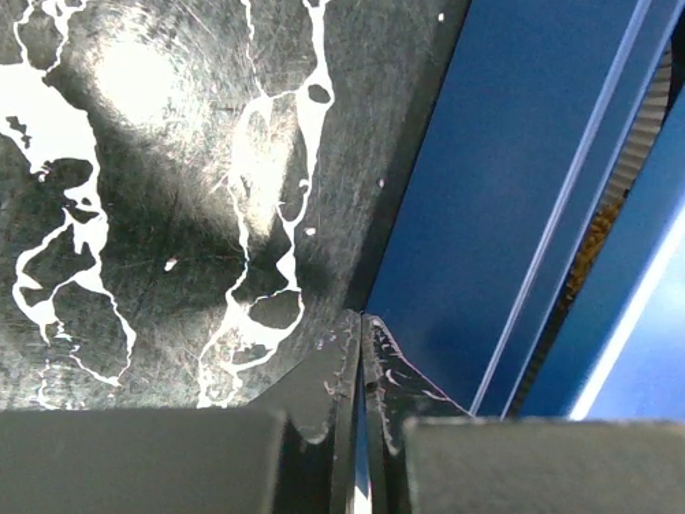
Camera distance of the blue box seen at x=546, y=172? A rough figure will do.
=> 12 centimeters.
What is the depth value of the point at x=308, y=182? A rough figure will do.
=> 15 centimeters.
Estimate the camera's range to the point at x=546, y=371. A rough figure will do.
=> 12 centimeters.
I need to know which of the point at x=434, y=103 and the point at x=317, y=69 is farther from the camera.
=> The point at x=434, y=103.
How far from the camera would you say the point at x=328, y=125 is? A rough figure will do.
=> 14 centimeters.
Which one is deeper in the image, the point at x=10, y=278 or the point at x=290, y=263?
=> The point at x=290, y=263.
